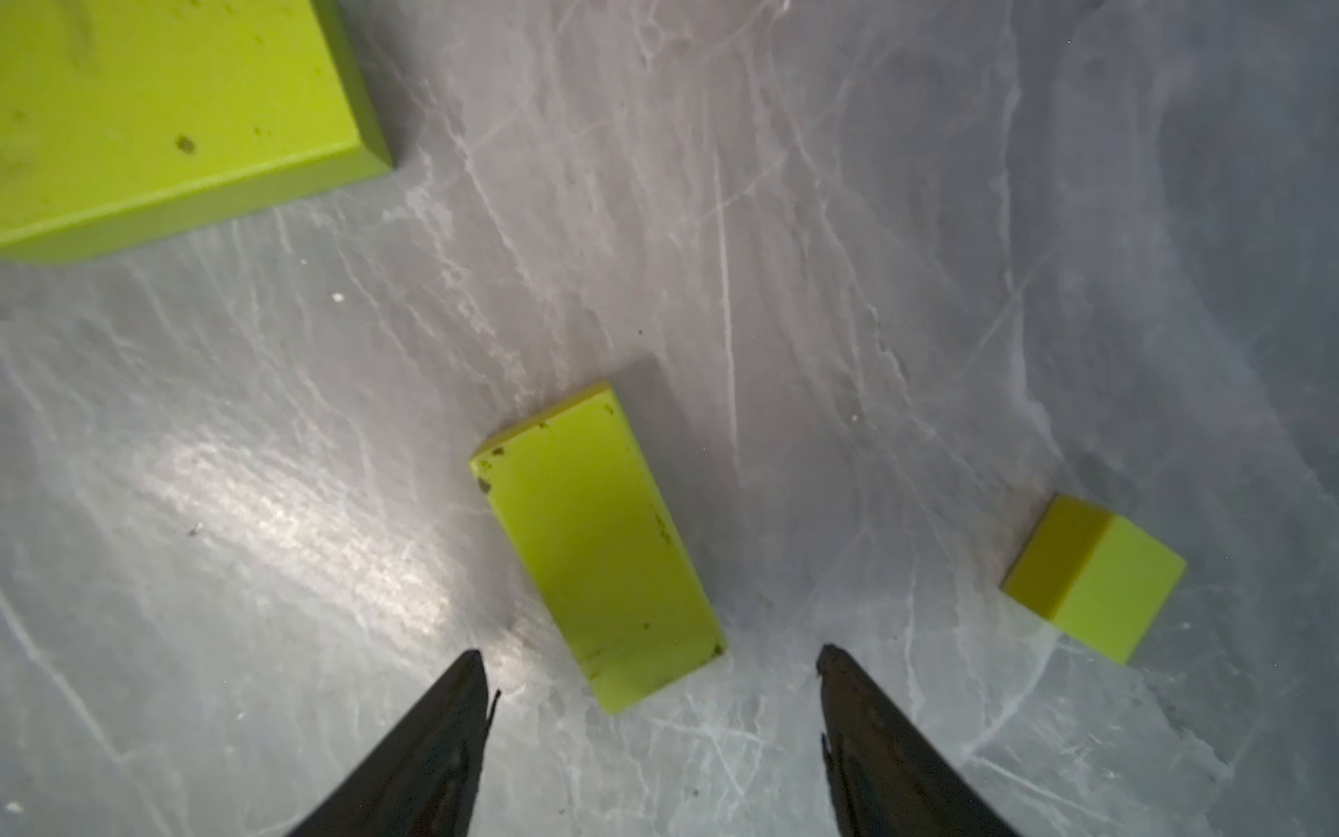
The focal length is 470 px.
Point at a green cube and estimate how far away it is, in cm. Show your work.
Location: (1094, 577)
Edge pixels: (1059, 629), (1128, 520)
Size in the image = sqrt((1128 - 1059)**2 + (629 - 520)**2) = 129 px
True size ~ 3.0 cm
Distance = focal length * true size / size in the image = 470 * 3.0 / 129 = 10.9 cm
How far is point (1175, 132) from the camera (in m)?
0.119
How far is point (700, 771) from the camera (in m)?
0.125
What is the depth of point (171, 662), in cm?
9.9
